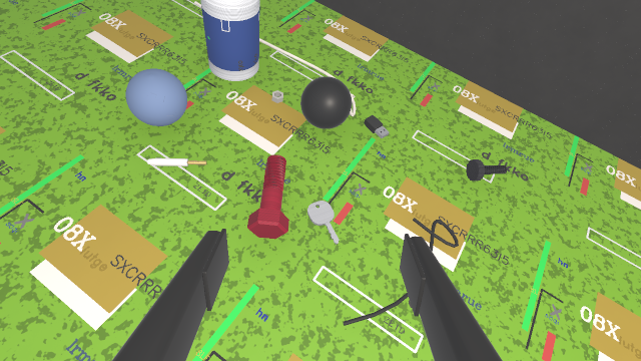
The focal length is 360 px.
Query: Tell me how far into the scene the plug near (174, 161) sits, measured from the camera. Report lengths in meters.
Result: 0.347 m
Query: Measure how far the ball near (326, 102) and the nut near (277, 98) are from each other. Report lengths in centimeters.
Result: 7.7 cm
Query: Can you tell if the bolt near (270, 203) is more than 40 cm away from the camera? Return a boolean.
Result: false
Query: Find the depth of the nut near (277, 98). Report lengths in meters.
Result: 0.417 m
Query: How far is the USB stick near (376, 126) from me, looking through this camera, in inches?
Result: 16.2 in
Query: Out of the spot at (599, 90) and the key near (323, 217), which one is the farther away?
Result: the spot at (599, 90)
